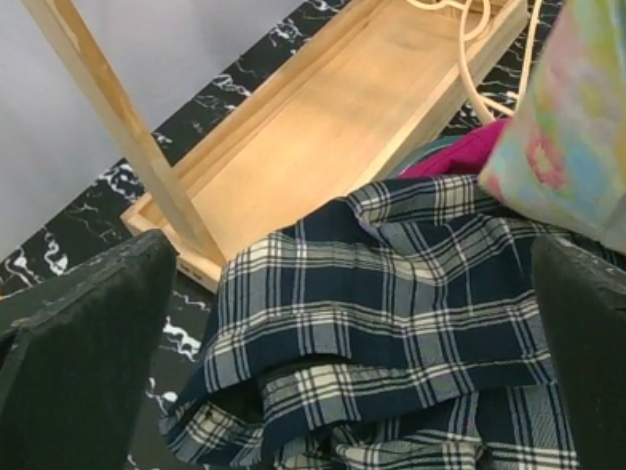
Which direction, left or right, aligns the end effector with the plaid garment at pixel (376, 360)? right
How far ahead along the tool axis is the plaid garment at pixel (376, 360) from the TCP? 10.1 centimetres
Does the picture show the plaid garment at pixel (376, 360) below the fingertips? yes
